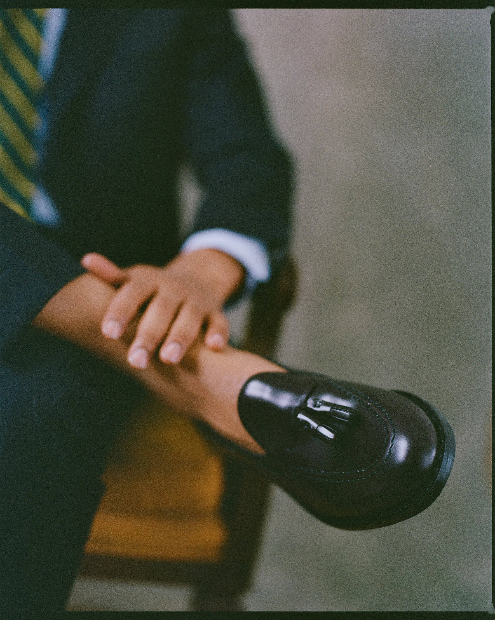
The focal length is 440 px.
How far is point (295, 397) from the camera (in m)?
0.310
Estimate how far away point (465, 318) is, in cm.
71.4
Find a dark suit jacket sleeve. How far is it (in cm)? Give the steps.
Pixel: (233, 136)
Opposite edges: (201, 11), (270, 249)
Apparent size = √((270 − 201)² + (249 − 11)²) = 248 px
Physical size ≈ 29.1 cm
Depth = focal length × physical size ÷ apparent size = 440 × 29.1 ÷ 248 = 51.6 cm
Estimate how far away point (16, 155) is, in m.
0.535
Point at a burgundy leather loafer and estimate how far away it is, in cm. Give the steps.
Pixel: (346, 446)
Opposite edges: (208, 428), (447, 478)
Apparent size = √((447 − 208)² + (478 − 428)²) = 244 px
Physical size ≈ 16.0 cm
Depth = focal length × physical size ÷ apparent size = 440 × 16.0 ÷ 244 = 28.9 cm
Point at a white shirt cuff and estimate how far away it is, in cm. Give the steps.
Pixel: (235, 250)
Opposite edges: (194, 232), (269, 269)
Apparent size = √((269 − 194)² + (269 − 232)²) = 84 px
Physical size ≈ 8.6 cm
Depth = focal length × physical size ÷ apparent size = 440 × 8.6 ÷ 84 = 45.0 cm
